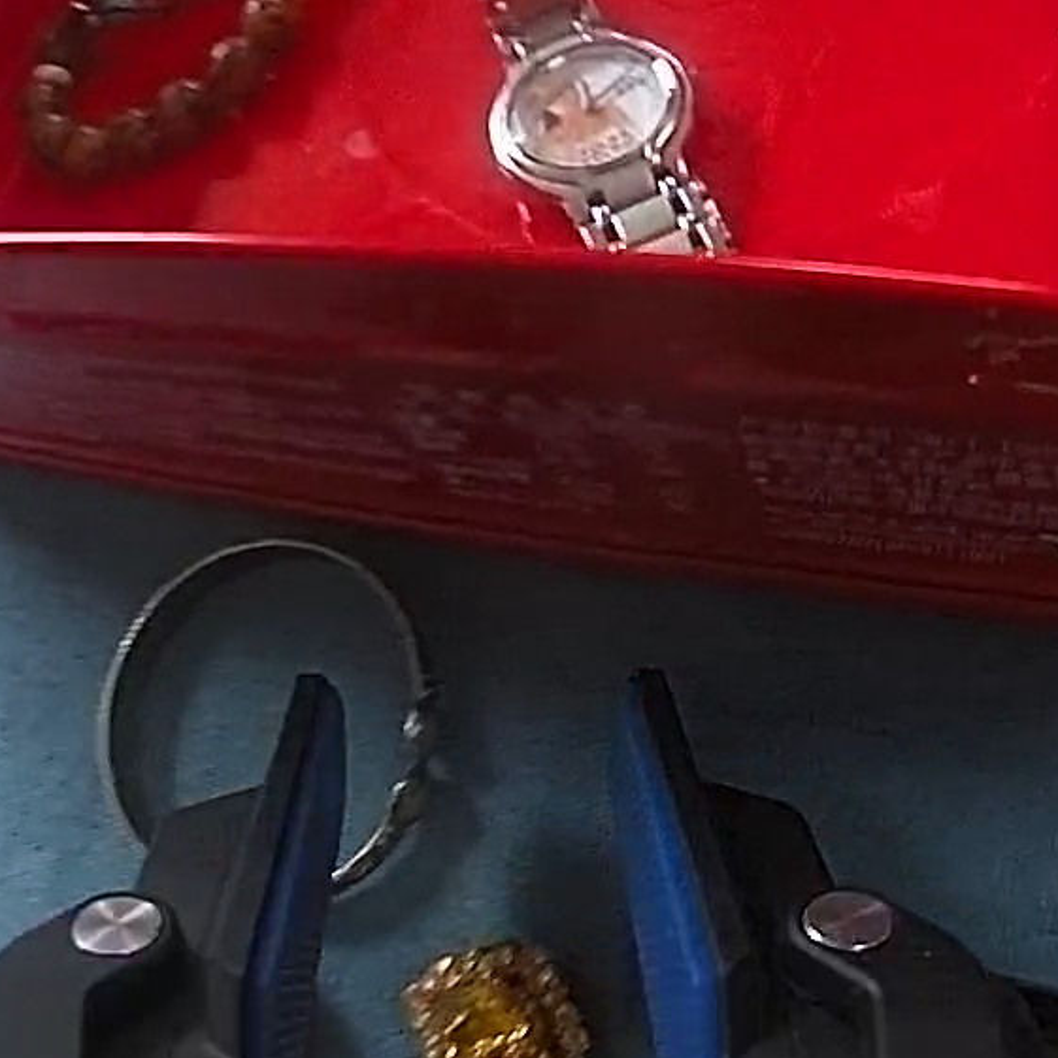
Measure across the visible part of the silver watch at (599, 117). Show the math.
Actual size: about 3.1 cm
Endpoints: (489, 148), (693, 92)
Apparent size = sqrt((693 - 489)^2 + (148 - 92)^2) = 212 px
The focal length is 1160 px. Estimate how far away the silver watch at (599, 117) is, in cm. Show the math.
Distance from the camera = focal length * actual size / apparent size = 1160 * 3.1 / 212 = 17.0 cm
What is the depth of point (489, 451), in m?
0.116
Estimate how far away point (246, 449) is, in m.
0.138
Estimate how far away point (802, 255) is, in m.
0.152
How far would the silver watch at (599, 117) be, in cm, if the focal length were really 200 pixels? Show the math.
Distance from the camera = focal length * actual size / apparent size = 200 * 3.1 / 212 = 2.9 cm
